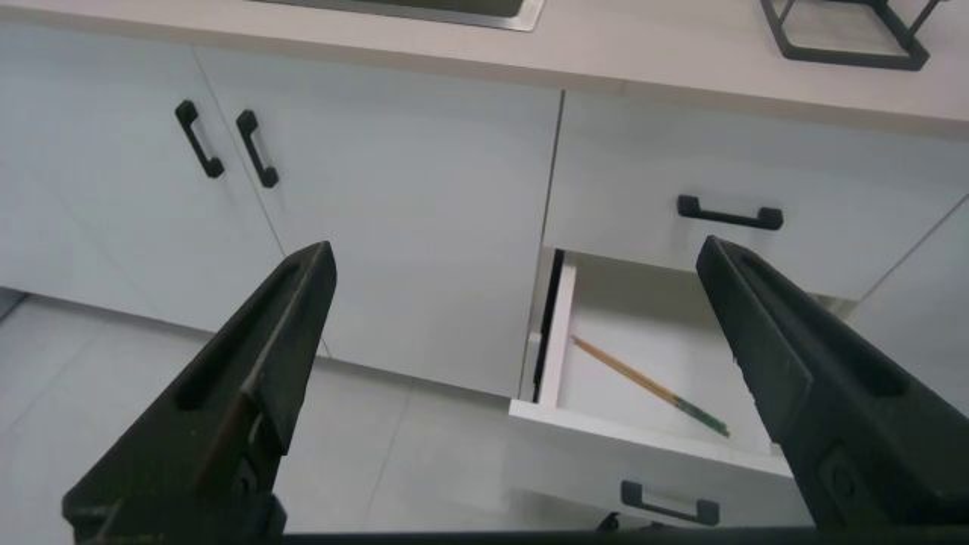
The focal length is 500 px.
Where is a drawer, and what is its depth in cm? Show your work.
Position in the image: (863, 188)
Endpoints: (554, 175), (934, 224)
Span in the image = sqrt((934 - 554)^2 + (224 - 175)^2) = 383 px
True span: about 36.9 cm
Depth = focal length * true span / span in the image = 500 * 36.9 / 383 = 48.2 cm
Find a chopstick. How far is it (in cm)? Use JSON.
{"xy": [621, 368], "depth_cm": 70.9}
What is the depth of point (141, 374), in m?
1.09
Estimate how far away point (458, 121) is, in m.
0.51
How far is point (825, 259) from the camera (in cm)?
53.2
